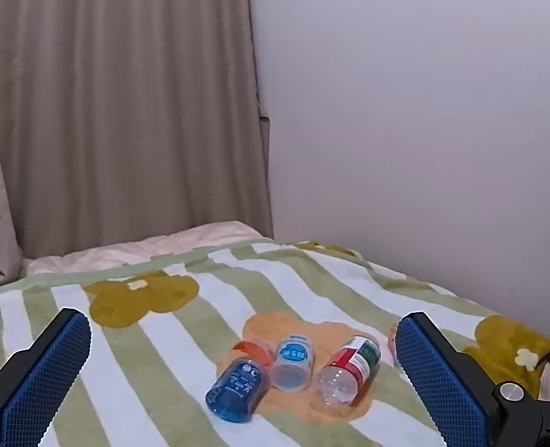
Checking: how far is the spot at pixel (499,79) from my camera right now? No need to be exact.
59 centimeters from the camera.
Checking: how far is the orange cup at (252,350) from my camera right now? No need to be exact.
56 centimeters from the camera.
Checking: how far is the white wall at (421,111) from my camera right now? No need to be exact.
77 centimeters from the camera.
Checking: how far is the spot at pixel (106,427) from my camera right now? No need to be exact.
41 centimeters from the camera.
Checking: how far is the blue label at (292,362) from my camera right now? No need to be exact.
51 centimeters from the camera.
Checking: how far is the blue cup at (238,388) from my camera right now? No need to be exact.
46 centimeters from the camera.
